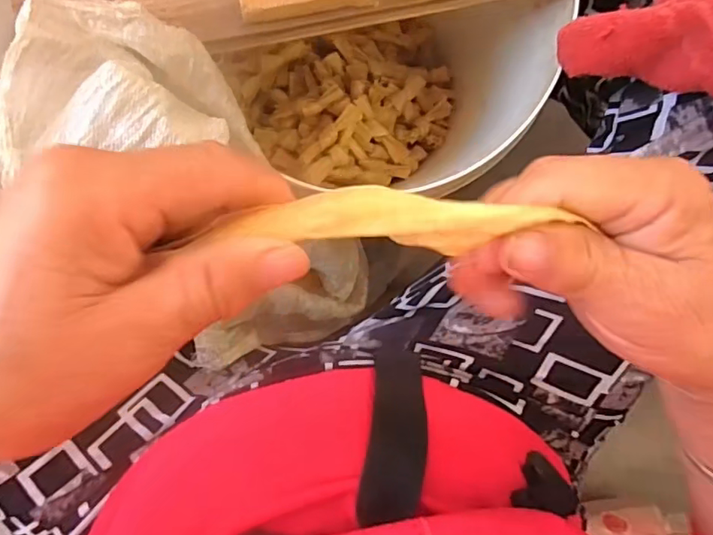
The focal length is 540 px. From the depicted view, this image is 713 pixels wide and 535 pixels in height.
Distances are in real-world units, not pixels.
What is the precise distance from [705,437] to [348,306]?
0.265 m

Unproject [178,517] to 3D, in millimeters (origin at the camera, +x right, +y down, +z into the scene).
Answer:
(-97, 134, 299)

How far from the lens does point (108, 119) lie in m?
0.287

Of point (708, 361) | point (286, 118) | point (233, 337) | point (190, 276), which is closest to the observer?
point (190, 276)

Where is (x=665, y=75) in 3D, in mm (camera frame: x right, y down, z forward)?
(191, -120, 345)

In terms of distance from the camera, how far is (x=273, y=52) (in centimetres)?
56.2

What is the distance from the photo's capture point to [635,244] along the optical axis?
0.626 ft

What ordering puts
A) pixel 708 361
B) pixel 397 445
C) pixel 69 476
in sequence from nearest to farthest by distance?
pixel 708 361 → pixel 397 445 → pixel 69 476

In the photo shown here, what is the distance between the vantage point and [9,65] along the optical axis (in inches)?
10.91

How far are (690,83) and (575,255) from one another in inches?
8.76

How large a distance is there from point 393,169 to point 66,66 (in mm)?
313

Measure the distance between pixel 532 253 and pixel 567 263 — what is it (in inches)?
0.53

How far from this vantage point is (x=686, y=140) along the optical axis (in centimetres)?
34.2

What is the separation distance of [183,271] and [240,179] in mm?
35

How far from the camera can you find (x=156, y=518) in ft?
1.001

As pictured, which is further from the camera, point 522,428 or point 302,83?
point 302,83

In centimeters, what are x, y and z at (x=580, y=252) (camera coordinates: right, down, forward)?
(7.3, -0.5, 18.5)

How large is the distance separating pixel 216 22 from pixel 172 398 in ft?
0.857

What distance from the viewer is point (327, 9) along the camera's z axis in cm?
34.2

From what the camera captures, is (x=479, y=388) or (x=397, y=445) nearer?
(x=397, y=445)

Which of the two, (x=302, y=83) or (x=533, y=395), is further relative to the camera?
(x=302, y=83)

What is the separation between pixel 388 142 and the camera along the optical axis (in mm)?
538

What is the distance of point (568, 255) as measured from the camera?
18.5 cm
